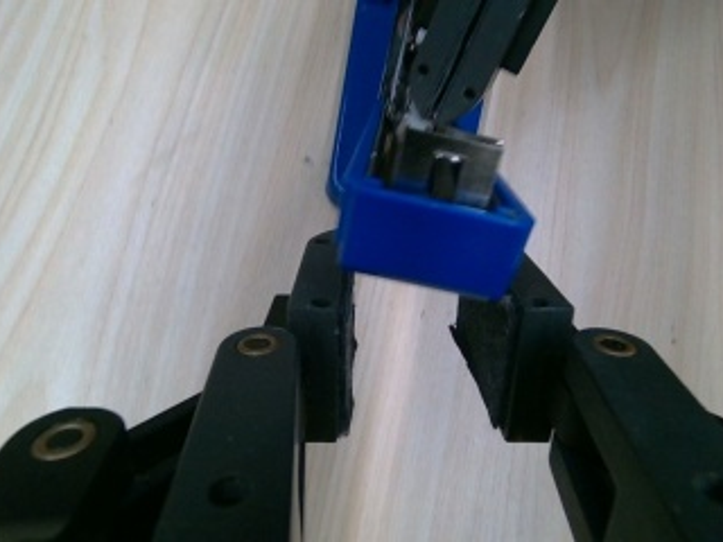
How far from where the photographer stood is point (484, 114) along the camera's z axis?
0.191m

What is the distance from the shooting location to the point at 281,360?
69 millimetres

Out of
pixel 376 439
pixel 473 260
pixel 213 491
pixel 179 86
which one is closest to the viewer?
pixel 213 491

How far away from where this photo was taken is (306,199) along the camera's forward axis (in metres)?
0.178

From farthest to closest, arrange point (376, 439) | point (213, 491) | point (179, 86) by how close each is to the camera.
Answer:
point (179, 86) → point (376, 439) → point (213, 491)

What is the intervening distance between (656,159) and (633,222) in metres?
0.031

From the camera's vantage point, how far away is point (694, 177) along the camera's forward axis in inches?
7.52

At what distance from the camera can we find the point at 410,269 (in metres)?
0.079

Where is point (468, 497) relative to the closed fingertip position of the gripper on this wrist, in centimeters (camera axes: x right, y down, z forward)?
(2.1, 7.1, 4.4)

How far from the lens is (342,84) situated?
191 millimetres

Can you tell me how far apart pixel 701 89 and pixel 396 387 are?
18.1cm

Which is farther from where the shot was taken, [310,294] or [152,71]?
[152,71]

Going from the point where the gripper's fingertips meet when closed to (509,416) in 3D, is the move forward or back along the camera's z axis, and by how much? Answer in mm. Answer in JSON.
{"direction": "back", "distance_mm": 30}

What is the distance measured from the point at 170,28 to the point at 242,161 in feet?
0.212

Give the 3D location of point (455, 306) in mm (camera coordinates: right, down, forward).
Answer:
(33, 12, 171)

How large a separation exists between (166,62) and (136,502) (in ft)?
0.569

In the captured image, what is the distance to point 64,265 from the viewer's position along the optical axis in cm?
16.7

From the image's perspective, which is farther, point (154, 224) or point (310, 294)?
point (154, 224)

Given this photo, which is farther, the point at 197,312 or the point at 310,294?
the point at 197,312

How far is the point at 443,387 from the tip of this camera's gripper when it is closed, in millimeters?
66

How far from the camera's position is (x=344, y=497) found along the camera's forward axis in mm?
153

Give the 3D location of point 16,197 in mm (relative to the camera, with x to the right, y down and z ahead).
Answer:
(-119, -25, 172)

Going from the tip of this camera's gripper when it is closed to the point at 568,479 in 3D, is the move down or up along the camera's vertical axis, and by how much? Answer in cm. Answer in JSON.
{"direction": "down", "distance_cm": 3.0}

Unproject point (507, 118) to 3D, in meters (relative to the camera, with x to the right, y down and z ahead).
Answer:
(0.058, -0.060, 0.192)

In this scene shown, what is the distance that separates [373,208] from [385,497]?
4.47 inches

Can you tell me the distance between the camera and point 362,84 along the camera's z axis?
0.181 meters

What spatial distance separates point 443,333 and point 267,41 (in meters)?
0.132
